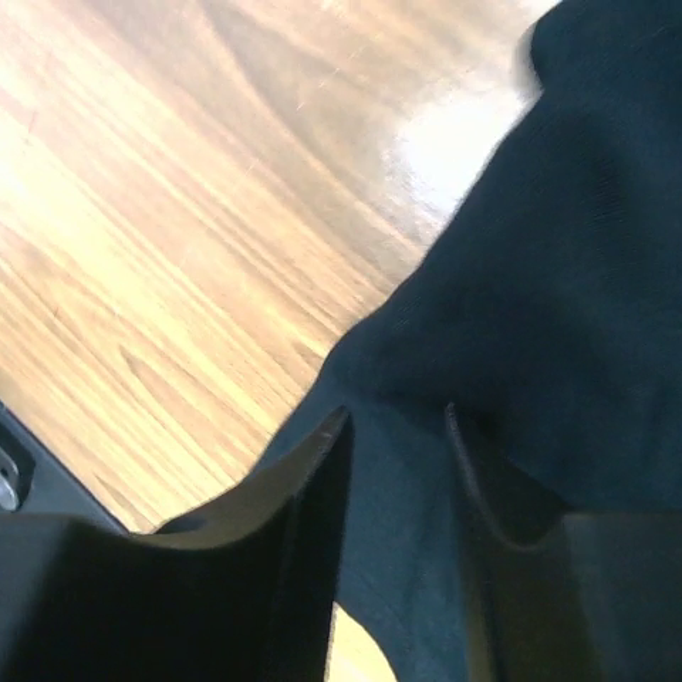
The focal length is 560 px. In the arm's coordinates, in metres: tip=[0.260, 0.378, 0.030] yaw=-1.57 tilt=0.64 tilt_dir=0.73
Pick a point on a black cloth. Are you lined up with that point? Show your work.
Black cloth: pixel (640, 299)
Where the gripper would land, going straight down: (414, 399)
Gap right in the picture ≈ 0.055 m
Gap up in the picture ≈ 0.037 m
Picture right, in the arm's axes = (cos(yaw), sin(yaw)) = (cos(-1.57), sin(-1.57)) = (0.001, -1.000)
Picture up, in the arm's axes = (-sin(yaw), cos(yaw)) = (1.000, 0.001)
Move = gap right × picture right + gap up × picture up = 0.055 × (0.001, -1.000) + 0.037 × (1.000, 0.001) = (0.037, -0.055) m
New position = tip + move = (0.260, 0.378) + (0.037, -0.055) = (0.297, 0.323) m
Length of the move = √(0.037² + (-0.055)²) = 0.066 m
Lined up (within 0.02 m)? 0.066 ≥ 0.02, so no
